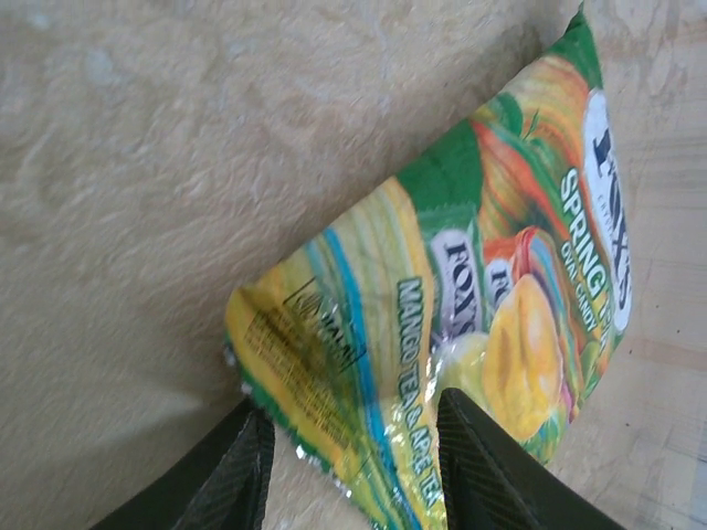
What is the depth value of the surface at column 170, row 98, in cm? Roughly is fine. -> 8 centimetres
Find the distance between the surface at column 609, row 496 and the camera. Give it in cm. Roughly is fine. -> 28 centimetres
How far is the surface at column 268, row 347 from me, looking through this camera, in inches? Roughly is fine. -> 3 inches
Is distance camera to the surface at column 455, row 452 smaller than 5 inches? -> yep
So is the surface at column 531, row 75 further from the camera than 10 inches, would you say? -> nope
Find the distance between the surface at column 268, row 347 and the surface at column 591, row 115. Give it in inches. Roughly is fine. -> 5 inches
